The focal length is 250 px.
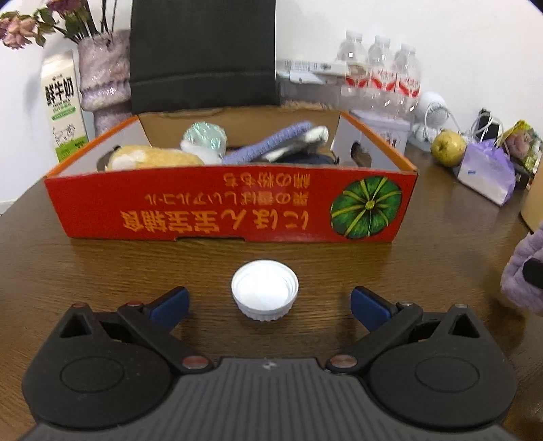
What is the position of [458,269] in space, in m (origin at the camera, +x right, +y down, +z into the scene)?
(0.172, 0.040, 0.183)

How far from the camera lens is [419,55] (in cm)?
39.6

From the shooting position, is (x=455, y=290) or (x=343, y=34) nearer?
(x=455, y=290)

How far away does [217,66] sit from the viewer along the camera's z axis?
1.118 feet

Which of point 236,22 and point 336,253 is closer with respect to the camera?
point 336,253

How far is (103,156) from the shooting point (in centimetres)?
25.4

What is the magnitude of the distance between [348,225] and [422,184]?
0.678 feet

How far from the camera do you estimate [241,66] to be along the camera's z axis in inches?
13.42

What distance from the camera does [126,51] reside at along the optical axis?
319mm

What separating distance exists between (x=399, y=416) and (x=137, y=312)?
93mm

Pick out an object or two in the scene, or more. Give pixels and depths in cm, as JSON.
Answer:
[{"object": "table", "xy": [102, 268], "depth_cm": 17.7}, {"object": "white cap", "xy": [265, 290], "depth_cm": 15.0}, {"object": "shallow red cardboard box", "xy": [231, 204], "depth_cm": 18.2}]

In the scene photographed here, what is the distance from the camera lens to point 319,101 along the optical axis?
1.287ft

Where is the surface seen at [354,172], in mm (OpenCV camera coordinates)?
(58, -37, 166)

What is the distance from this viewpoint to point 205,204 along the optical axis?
18.1 cm

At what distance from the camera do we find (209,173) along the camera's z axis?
0.165 meters

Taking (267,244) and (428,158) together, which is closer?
(267,244)

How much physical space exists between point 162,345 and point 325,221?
0.153m

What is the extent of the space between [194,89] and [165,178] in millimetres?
280
